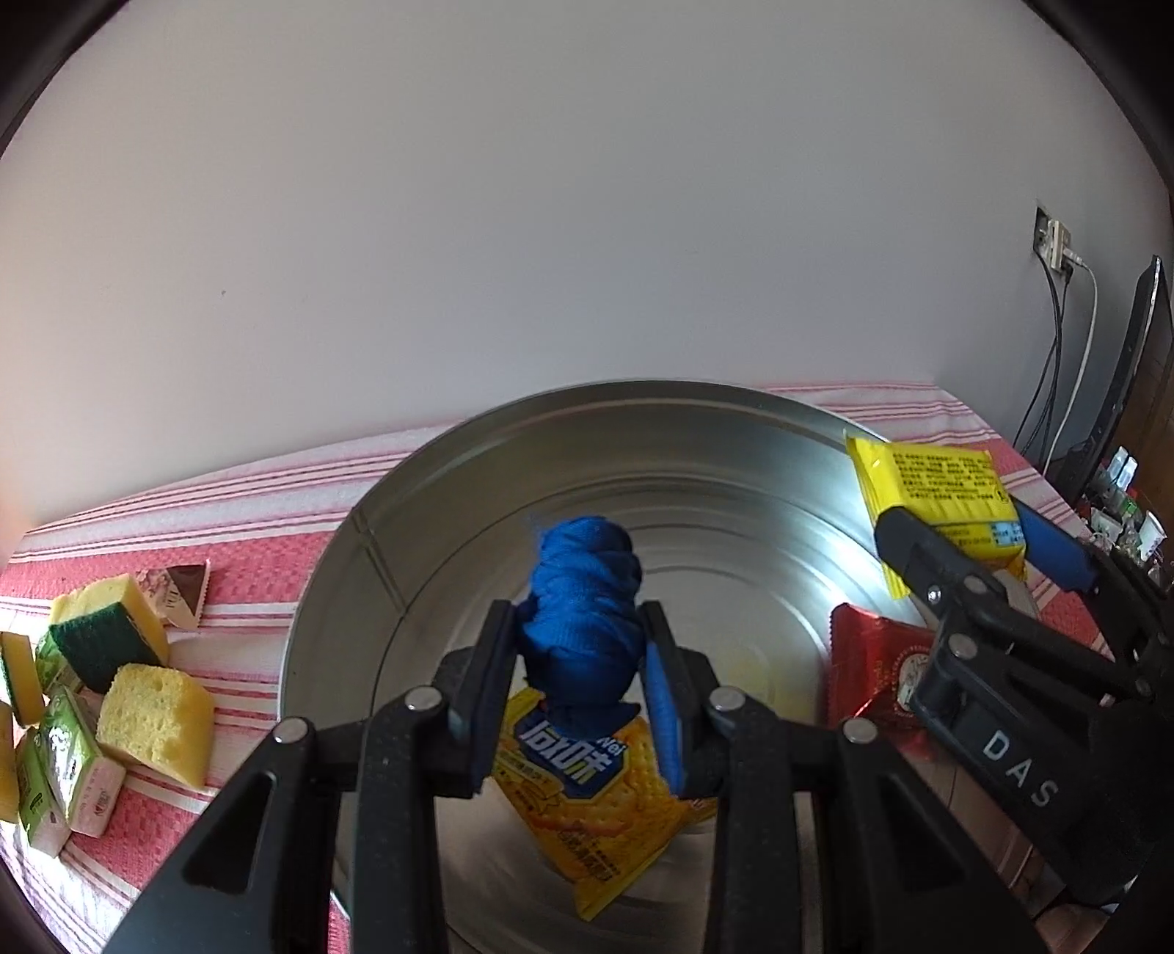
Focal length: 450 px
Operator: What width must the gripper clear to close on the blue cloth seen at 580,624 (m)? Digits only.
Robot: 0.028
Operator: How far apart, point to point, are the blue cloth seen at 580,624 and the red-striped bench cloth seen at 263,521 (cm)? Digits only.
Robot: 25.1
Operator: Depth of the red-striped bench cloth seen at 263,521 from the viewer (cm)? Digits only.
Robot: 24.2
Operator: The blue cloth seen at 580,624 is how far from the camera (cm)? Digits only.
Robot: 9.7
